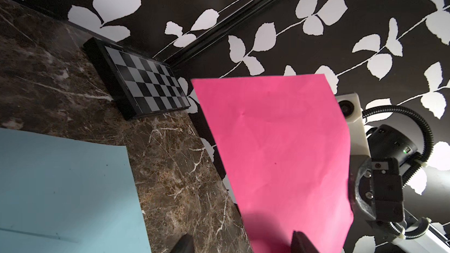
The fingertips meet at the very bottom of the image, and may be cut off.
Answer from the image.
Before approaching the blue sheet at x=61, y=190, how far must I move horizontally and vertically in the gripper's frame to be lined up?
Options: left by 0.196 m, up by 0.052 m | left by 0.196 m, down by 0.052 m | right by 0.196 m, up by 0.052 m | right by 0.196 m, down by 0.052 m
left by 0.196 m, down by 0.052 m
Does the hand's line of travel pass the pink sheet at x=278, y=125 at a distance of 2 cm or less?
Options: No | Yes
No
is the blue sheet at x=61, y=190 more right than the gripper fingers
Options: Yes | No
No
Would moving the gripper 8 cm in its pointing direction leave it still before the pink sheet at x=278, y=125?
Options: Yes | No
No
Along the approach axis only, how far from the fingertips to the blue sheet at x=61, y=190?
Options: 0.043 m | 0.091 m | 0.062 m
0.091 m
